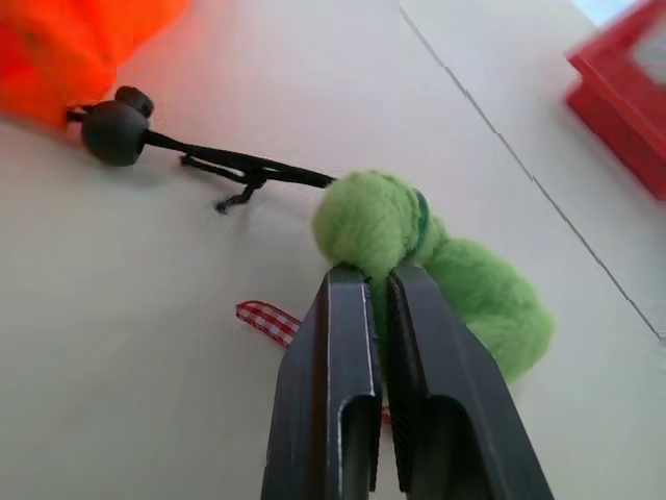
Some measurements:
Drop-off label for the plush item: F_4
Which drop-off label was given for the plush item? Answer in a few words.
F_4
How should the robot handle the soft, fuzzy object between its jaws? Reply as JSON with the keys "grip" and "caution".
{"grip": "gentle but secure", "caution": "lift slowly so the attached cord does not snag"}
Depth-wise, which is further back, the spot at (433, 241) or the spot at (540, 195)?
The spot at (540, 195).
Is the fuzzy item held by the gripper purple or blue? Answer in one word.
Green
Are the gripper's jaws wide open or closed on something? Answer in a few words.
Closed on something
